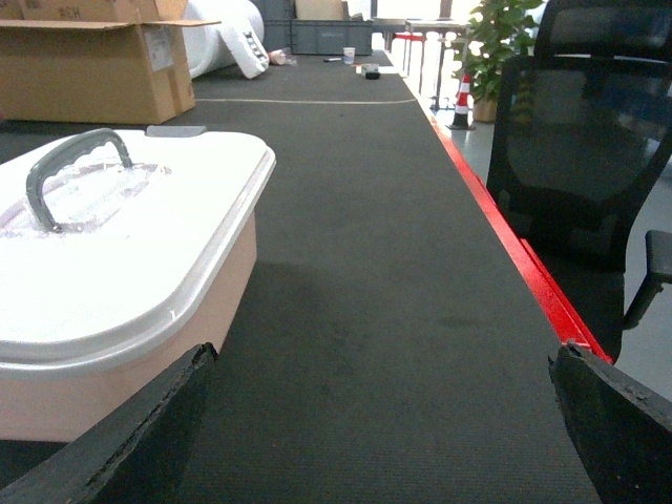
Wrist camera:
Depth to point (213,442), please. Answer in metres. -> Along the camera's viewing axis, point (213,442) is 0.329 m out.
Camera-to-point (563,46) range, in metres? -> Point (563,46) appears at a camera distance of 1.163 m.
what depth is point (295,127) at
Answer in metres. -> The camera sees point (295,127) at a depth of 1.161 m.
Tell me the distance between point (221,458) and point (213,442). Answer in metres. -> The Euclidean distance from point (221,458) to point (213,442) measures 0.015 m.
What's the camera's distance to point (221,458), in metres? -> Relative to the camera, point (221,458) sits at a depth of 0.320 m.
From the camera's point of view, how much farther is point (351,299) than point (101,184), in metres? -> Relative to point (101,184), point (351,299) is further back by 0.130 m.
